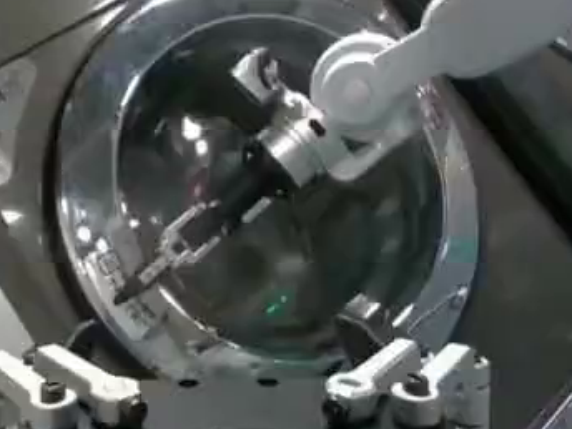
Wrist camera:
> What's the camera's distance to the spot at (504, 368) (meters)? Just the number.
0.73
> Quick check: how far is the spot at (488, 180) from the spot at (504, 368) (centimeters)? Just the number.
26
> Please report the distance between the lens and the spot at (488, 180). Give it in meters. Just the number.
0.83
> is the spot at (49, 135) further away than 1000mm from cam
nope
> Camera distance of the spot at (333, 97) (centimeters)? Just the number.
48
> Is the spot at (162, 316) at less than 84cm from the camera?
yep
